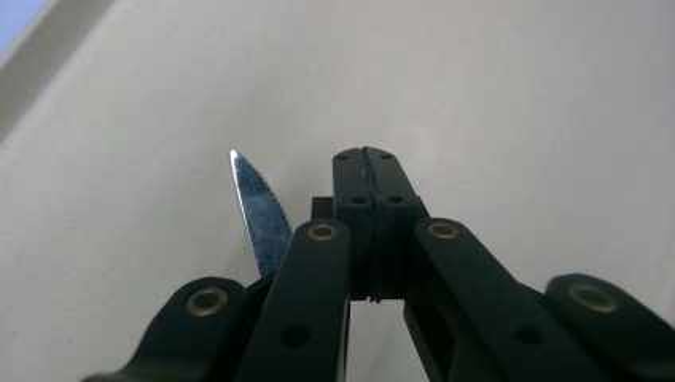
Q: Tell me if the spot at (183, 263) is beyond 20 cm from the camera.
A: No.
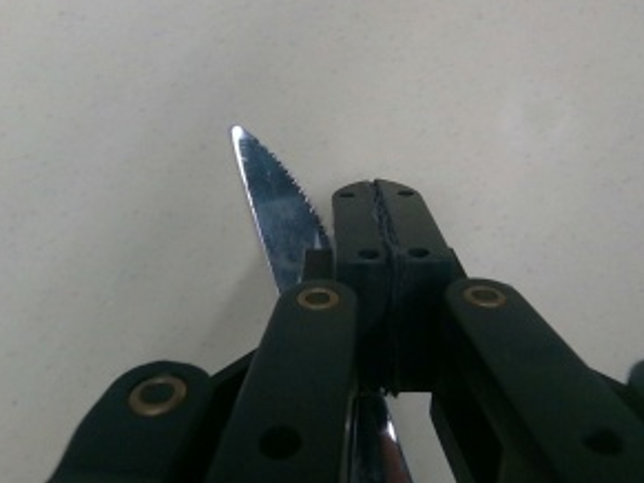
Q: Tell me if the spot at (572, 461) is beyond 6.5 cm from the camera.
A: No.
